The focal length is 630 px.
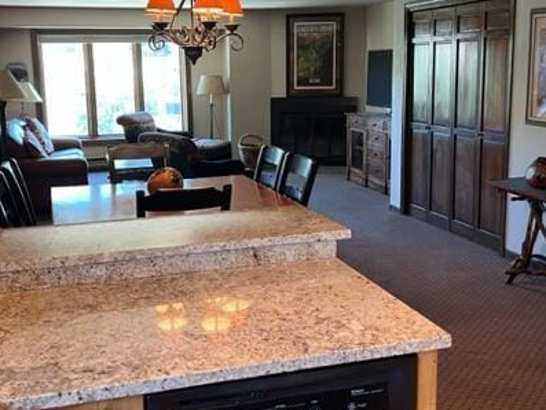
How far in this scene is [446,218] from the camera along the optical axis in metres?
5.71

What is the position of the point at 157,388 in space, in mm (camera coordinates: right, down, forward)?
(-224, 354, 1233)

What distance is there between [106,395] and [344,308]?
2.06 feet

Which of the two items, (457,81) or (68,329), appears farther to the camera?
(457,81)

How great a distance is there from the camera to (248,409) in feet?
4.28

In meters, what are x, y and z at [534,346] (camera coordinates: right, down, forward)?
(1.39, 0.75, 3.46)

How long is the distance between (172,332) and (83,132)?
8584 millimetres

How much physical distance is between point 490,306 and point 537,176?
0.93 m

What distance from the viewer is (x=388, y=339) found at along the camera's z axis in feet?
4.61

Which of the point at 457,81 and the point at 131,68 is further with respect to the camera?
the point at 131,68

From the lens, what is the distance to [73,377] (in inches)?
48.6

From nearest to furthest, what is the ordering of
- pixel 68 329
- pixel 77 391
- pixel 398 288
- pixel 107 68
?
pixel 77 391 → pixel 68 329 → pixel 398 288 → pixel 107 68

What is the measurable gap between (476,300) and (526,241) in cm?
63

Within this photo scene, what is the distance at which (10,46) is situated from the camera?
881cm

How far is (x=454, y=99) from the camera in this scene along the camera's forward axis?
5.45 meters

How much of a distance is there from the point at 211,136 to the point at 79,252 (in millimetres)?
8265

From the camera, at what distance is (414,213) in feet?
20.4

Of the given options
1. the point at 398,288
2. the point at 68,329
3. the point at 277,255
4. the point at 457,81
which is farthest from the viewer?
the point at 457,81

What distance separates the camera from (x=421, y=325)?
4.84ft

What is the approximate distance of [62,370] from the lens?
1263mm

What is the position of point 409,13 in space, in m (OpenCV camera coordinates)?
(1.31, -1.85, 5.99)

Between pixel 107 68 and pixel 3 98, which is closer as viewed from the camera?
pixel 3 98

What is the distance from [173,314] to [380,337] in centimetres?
49
